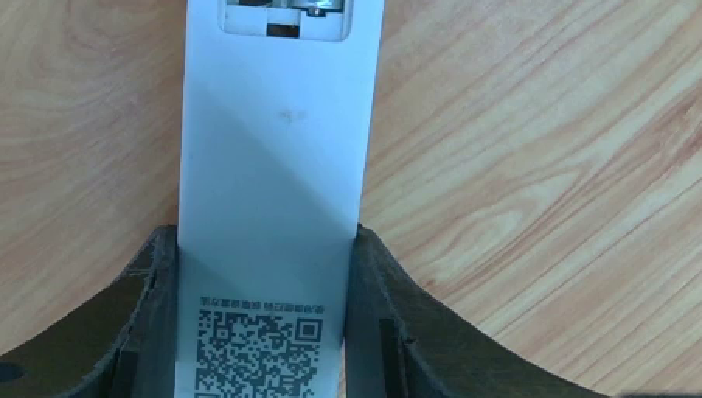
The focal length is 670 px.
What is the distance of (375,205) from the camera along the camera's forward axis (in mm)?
153

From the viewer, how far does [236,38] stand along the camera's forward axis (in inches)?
4.50

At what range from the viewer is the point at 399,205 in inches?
6.07

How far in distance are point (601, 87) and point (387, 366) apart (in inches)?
3.59

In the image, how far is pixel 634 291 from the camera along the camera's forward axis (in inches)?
6.65

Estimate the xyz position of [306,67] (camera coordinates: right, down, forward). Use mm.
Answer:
(-8, -23, 118)

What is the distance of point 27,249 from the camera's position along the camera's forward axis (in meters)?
0.146

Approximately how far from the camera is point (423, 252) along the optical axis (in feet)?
0.521

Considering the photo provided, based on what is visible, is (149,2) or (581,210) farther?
(581,210)

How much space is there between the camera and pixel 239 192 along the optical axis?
125 mm

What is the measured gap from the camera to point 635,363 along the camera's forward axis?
17.6cm

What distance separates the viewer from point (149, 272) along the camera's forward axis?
112 mm

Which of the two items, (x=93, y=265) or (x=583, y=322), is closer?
(x=93, y=265)

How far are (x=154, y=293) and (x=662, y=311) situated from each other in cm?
12.6

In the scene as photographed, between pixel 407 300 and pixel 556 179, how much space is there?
6.7 centimetres

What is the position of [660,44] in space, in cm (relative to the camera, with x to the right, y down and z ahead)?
(6.6, -3.3, 15.0)

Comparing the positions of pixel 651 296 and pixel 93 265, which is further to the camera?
pixel 651 296

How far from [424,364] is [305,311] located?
2.25 inches

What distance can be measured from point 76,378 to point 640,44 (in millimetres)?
132

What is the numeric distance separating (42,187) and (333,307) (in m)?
0.069

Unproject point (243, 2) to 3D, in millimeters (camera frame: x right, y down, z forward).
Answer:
(-19, -34, 114)
